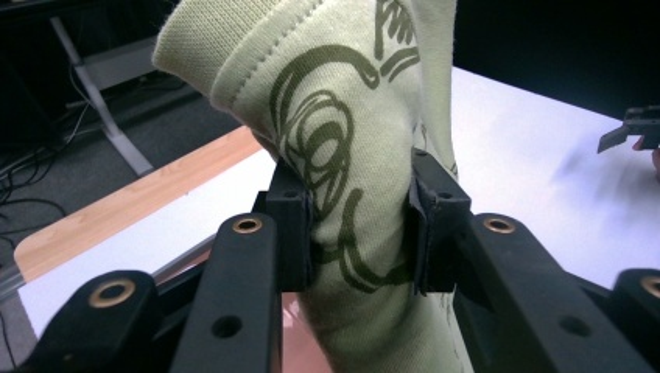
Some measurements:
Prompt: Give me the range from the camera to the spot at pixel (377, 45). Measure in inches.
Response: 3.3 inches

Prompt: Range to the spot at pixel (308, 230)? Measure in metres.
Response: 0.088 metres

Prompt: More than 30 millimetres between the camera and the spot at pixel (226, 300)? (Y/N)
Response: Y

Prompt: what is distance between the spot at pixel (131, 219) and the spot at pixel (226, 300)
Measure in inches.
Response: 18.5 inches

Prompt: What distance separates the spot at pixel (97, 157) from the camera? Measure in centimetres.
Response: 159.4 centimetres

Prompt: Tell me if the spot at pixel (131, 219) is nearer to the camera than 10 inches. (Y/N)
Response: N

